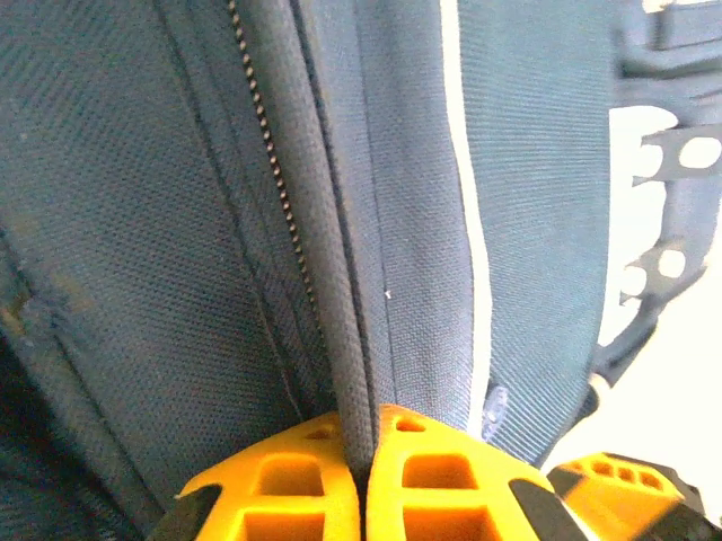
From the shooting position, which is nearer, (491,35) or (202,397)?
(202,397)

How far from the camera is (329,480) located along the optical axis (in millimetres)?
64

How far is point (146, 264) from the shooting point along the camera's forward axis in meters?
0.077

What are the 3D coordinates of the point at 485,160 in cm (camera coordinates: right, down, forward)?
(3.9, -3.4, 13.6)

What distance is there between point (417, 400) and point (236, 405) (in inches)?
1.83

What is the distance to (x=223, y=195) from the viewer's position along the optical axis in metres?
0.076

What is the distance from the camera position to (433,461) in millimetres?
72

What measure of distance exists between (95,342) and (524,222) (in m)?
0.128

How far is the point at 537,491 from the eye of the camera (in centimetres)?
6.0

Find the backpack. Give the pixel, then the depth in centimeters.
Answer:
(135, 169), 7.3 centimeters

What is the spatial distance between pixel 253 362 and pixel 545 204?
0.387 ft

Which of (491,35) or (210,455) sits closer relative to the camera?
(210,455)

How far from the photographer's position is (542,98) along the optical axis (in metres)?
0.151

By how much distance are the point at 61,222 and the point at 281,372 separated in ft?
0.151

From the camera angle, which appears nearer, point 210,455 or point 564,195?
point 210,455

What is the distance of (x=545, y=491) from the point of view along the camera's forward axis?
0.060 metres

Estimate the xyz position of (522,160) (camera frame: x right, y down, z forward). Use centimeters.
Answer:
(5.5, -3.6, 14.6)

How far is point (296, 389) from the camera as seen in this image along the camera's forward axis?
3.48 inches
